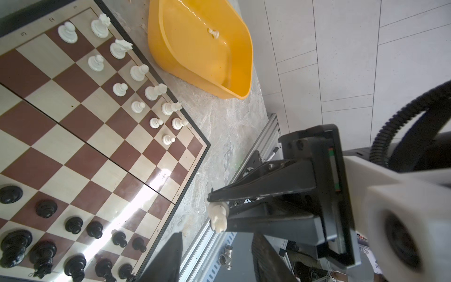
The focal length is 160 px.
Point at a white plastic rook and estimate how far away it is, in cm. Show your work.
Location: (218, 216)
Endpoints: (209, 218), (228, 216)
Apparent span = √((228 − 209)² + (218 − 216)²) = 19 px
True span ≈ 1.4 cm
Distance from the camera = focal length × true span / apparent span = 160 × 1.4 / 19 = 11.8 cm
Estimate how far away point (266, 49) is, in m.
0.55
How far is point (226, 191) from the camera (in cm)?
12.2
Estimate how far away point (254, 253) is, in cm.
9.0
